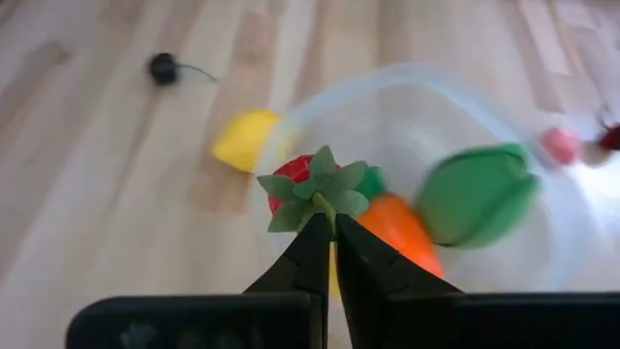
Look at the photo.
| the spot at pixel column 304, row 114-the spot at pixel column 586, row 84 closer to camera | spot at pixel column 304, row 114 |
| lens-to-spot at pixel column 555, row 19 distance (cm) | 35.0 |
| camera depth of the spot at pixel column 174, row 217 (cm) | 21.2 |
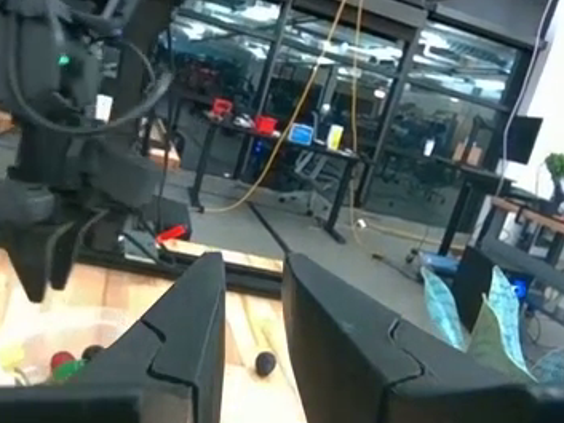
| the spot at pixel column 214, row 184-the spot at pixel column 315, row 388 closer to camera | spot at pixel column 315, row 388 |
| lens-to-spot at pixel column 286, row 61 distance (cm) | 463.3 |
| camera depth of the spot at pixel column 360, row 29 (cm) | 468.4 |
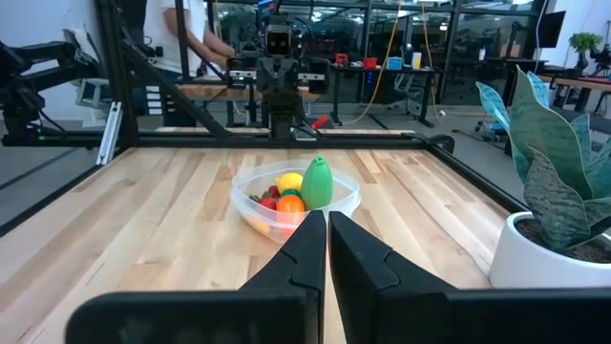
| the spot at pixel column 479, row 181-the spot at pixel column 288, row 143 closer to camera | spot at pixel column 479, row 181 |
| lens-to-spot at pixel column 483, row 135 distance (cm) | 374.2 |
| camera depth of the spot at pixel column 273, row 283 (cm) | 6.1 |
